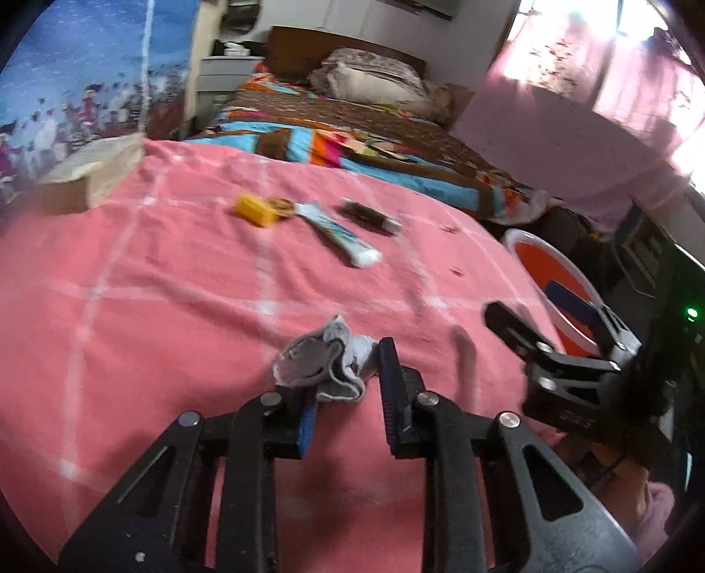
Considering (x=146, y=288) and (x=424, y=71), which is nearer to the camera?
(x=146, y=288)

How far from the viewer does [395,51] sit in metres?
1.731

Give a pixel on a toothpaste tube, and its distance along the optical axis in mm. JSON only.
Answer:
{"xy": [337, 234], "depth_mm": 191}

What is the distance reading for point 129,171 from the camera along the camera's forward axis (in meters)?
0.201

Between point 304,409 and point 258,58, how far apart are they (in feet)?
7.488

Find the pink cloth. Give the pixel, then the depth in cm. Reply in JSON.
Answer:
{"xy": [176, 287], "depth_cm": 12.7}

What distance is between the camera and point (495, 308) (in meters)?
0.142

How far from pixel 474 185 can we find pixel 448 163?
0.305 meters

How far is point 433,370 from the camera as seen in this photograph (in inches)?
5.21

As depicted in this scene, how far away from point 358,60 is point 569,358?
2143 mm

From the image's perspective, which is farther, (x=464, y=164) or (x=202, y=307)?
(x=464, y=164)

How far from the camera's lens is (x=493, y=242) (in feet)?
0.963

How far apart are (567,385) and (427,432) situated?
0.082 m

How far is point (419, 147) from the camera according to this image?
3.278 ft

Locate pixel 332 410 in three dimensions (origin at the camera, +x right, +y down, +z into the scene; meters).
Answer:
(-0.007, 0.056, 0.109)

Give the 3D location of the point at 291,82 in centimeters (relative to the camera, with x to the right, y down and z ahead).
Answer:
(-44.8, -157.3, 168.4)

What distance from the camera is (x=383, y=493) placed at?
0.282ft

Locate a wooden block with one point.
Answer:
(88,170)

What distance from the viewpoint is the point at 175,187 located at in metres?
0.191

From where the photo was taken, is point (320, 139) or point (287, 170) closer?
point (287, 170)

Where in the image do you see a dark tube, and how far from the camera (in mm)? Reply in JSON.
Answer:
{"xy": [370, 216], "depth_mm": 219}

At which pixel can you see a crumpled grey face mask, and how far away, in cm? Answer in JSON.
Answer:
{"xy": [320, 364], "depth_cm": 9.3}
